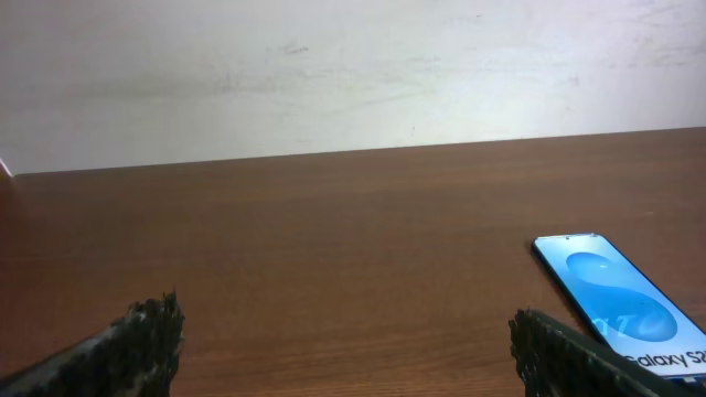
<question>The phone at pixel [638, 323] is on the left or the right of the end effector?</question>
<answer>Right</answer>
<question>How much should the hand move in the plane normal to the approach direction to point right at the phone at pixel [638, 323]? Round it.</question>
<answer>9 inches to the right, 6 inches down</answer>
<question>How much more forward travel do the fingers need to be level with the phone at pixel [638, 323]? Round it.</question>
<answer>5 inches</answer>
